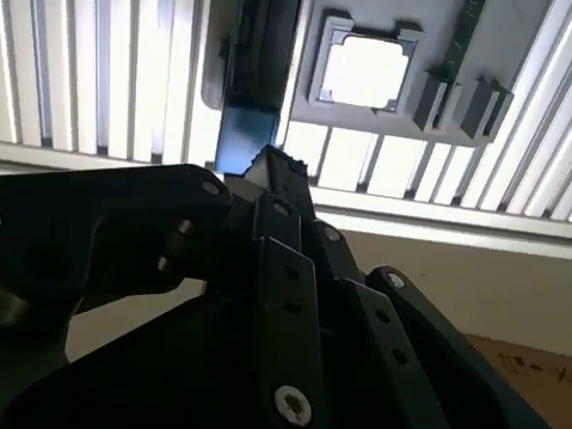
Estimate the distance between the camera and the surface at <232, 238>. [cm] A rough figure will do.
Depth: 11 cm.
what is distance of the surface at <276, 368> to the camera
[cm] A rough figure will do.
7 cm from the camera.
Depth of the surface at <245, 224> from the viewer? [cm] A rough figure will do.
It's about 11 cm away.
What is the distance between the surface at <245, 224> and the surface at <319, 90>, measured point to point? [cm] A rough figure will do.
About 21 cm apart.
